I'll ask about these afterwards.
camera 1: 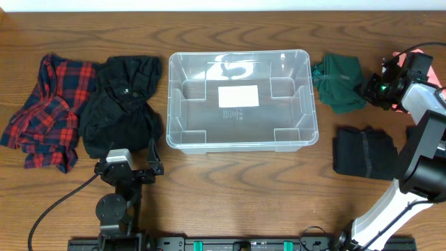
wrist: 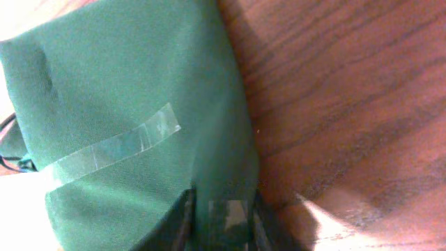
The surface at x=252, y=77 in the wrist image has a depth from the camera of 111 millimeters.
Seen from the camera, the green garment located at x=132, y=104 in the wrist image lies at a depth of 125 millimeters.
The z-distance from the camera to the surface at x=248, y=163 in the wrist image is 98 millimeters.
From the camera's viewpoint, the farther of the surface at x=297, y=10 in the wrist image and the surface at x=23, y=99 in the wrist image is the surface at x=23, y=99 in the wrist image.
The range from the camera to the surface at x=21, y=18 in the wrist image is 200 millimeters.
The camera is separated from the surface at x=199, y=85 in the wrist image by 108 millimeters.
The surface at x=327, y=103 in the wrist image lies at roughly 97 millimeters from the camera.
